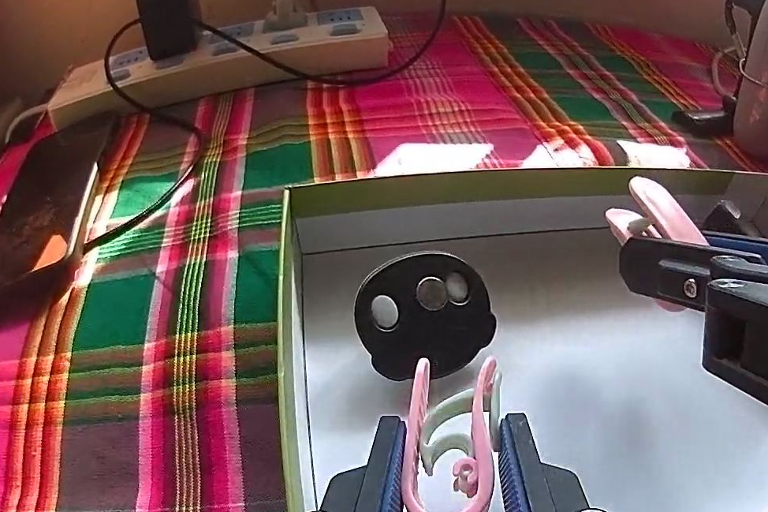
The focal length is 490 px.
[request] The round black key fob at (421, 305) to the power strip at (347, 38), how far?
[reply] 229 mm
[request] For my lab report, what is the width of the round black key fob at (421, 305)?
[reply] 46 mm
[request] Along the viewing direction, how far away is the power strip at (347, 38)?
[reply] 284 mm
